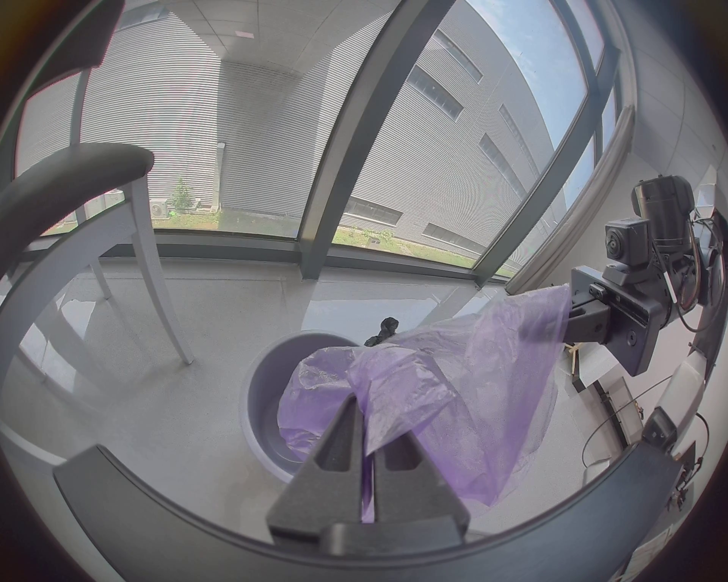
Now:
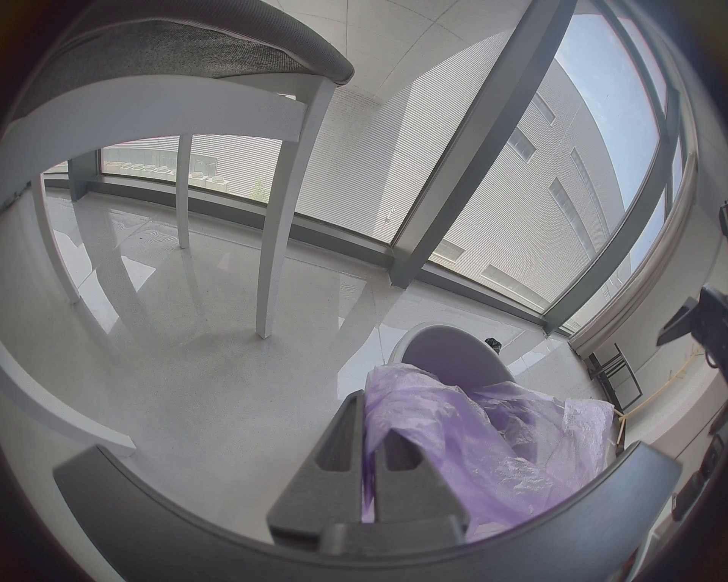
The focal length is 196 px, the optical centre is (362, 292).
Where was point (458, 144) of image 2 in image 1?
[340, 131]
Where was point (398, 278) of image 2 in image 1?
[307, 271]
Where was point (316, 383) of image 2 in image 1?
[240, 389]
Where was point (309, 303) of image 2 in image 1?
[223, 320]
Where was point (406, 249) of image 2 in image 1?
[309, 242]
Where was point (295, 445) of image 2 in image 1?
[234, 443]
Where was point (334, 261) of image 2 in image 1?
[244, 270]
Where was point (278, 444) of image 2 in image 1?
[220, 445]
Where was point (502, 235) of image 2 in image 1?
[410, 206]
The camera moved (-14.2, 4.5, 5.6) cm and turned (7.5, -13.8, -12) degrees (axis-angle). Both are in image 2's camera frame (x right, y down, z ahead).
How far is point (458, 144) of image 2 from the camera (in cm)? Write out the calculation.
Match in image 1: (340, 131)
Lens distortion: too large to triangulate
Estimated depth ≈ 47.5 cm
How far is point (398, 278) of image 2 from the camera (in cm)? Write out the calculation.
Match in image 1: (307, 271)
Lens distortion: small
Without the rotation = (307, 271) rotated by (-7.5, 13.8, 12) degrees = (358, 291)
Parallax in x = 358 − 398 = -40 px
Pixels from centre = 358 − 362 = -4 px
Depth = (focal length × move right − pixels from centre × move ahead) / parallax = (196 × (-14.2) − (-4) × 5.6) / (-40) = (-2783.2 − (-22.4)) / (-40) = -2760.8 / (-40) = 69.0 cm
